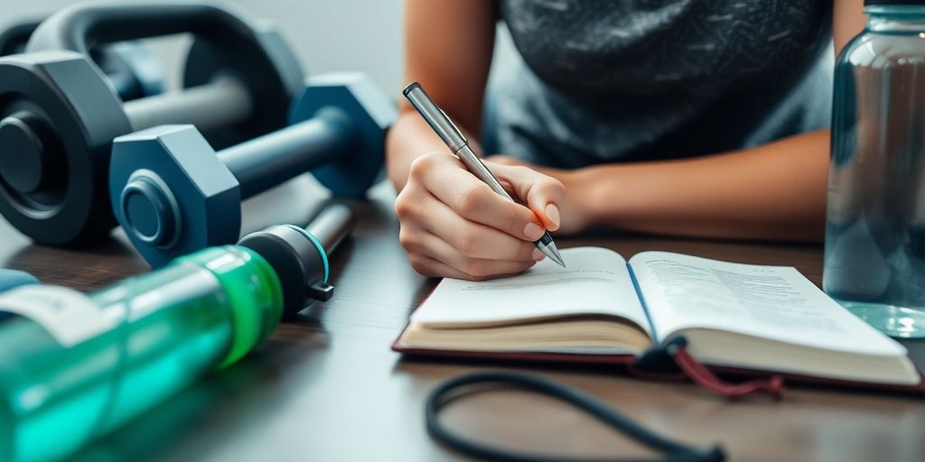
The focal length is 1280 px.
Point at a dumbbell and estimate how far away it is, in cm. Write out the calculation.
Position in the image: (215, 185)
Endpoints: (115, 213), (395, 113)
Apparent size = sqrt((395 - 115)^2 + (213 - 113)^2) = 297 px
True size: about 18.7 cm
Distance = focal length * true size / apparent size = 1280 * 18.7 / 297 = 80.6 cm
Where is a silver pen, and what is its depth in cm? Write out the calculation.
Position in the image: (467, 154)
Endpoints: (408, 86), (564, 267)
Apparent size = sqrt((564 - 408)^2 + (267 - 86)^2) = 239 px
True size: about 14.3 cm
Distance = focal length * true size / apparent size = 1280 * 14.3 / 239 = 76.6 cm
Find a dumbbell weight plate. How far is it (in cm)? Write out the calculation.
Position in the image: (364, 123)
Endpoints: (340, 73), (361, 196)
Apparent size = sqrt((361 - 340)^2 + (196 - 73)^2) = 125 px
True size: about 10.1 cm
Distance = focal length * true size / apparent size = 1280 * 10.1 / 125 = 103.4 cm
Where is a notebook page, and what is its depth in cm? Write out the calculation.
Position in the image: (750, 303)
Endpoints: (636, 275), (903, 347)
Apparent size = sqrt((903 - 636)^2 + (347 - 275)^2) = 277 px
True size: about 14.8 cm
Distance = focal length * true size / apparent size = 1280 * 14.8 / 277 = 68.4 cm
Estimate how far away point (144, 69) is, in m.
1.15
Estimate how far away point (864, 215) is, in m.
0.69
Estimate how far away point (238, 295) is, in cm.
64.8
